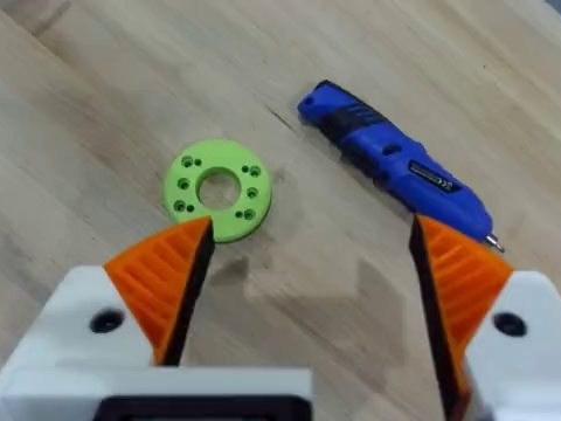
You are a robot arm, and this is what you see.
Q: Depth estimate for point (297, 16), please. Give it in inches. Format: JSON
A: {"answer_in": 16.5}
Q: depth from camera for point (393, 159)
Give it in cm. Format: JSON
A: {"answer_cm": 35.9}
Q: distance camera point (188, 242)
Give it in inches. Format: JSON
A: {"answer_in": 5.5}
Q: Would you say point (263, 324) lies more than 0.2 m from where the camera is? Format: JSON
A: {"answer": true}
